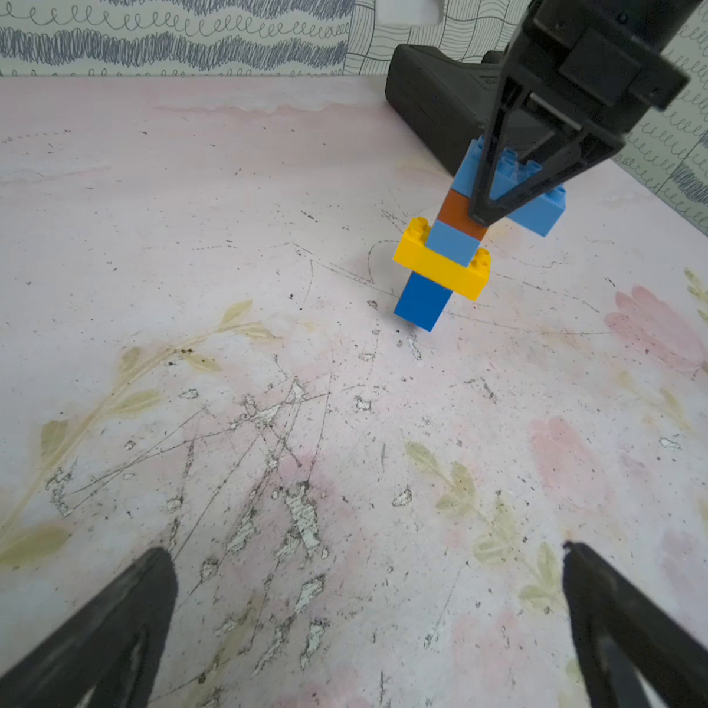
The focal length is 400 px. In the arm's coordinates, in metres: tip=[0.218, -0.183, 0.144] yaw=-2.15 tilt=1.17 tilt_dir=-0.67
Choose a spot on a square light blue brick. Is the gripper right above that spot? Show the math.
Square light blue brick: pixel (448, 242)
Going straight down, the gripper lands at: (311, 634)
Error right in the picture ~ 0.061 m
Error up in the picture ~ 0.189 m
Picture right, in the arm's axes = (cos(yaw), sin(yaw)) = (cos(-2.15), sin(-2.15)) = (-0.547, -0.837)
Picture up, in the arm's axes = (-sin(yaw), cos(yaw)) = (0.837, -0.547)
Move = error right * picture right + error up * picture up = 0.061 * (-0.547, -0.837) + 0.189 * (0.837, -0.547) = (0.125, -0.154) m
Target = tip + move = (0.218, -0.183) + (0.125, -0.154) = (0.343, -0.337) m
Length of the move = sqrt(0.125**2 + (-0.154)**2) = 0.198 m
Lined up (within 0.02 m)? 0.198 >= 0.02, so no
